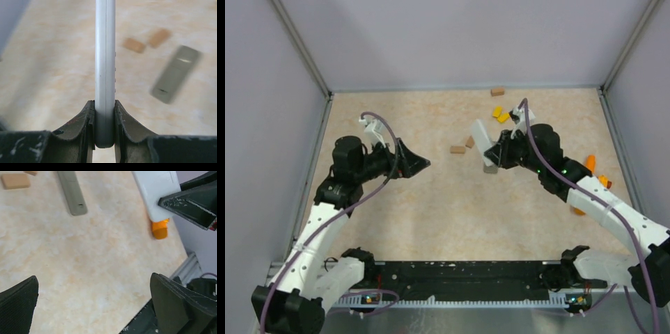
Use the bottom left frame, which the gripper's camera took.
Query: Estimate the true distance between the cover plate at pixel column 70, row 187 and the point at column 17, row 188.
Result: 11.8 cm
Query: I'm trying to tell which is farther from the camera, the point at column 48, row 289 or the cover plate at pixel column 70, row 187.
Result: The cover plate at pixel column 70, row 187
Query: what is distance of the point at column 213, row 270 to the camera
Result: 84.0 cm
Query: What's the as-the-crow-flies distance from the point at column 90, row 222 to the point at column 213, row 270?
Result: 63.0 cm
Query: which is nearer, the point at column 207, row 279 or the point at column 17, row 188
Result: The point at column 17, row 188
Query: What is the Euclidean distance between the point at column 188, row 271 and the point at column 48, row 289?
Result: 60.1 cm
